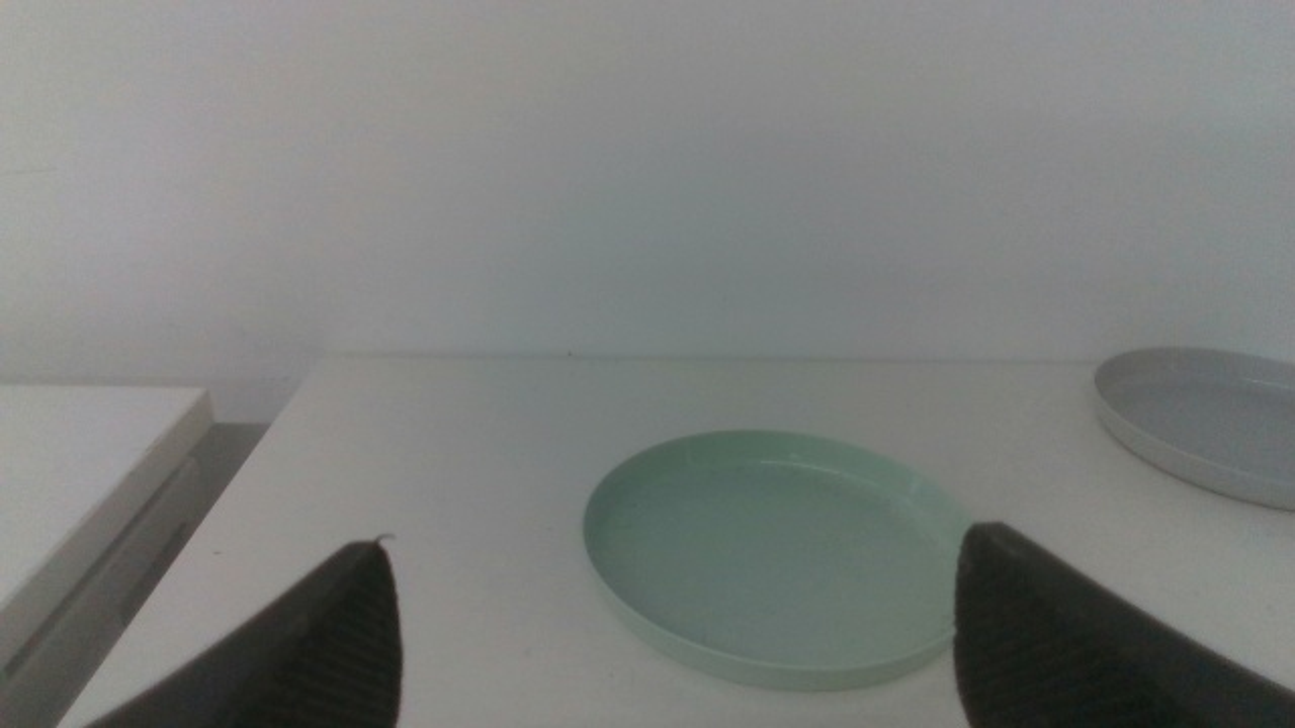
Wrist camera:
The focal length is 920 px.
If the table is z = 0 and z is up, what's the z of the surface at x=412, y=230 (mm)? Its height is 92mm.
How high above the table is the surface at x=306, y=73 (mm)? It's 190mm up.
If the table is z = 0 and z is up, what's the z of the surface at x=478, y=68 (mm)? It's 195mm up.
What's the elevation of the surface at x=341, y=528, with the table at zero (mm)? Its height is 0mm.
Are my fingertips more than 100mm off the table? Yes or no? yes
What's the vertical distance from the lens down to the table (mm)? The camera is at 266mm.
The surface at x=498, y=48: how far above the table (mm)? Its height is 207mm.
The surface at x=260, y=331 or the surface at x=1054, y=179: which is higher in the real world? The surface at x=1054, y=179 is higher.
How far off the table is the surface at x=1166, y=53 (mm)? It's 210mm up.
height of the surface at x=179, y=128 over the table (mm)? It's 156mm up.
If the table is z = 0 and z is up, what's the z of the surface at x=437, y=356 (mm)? Its height is 0mm.
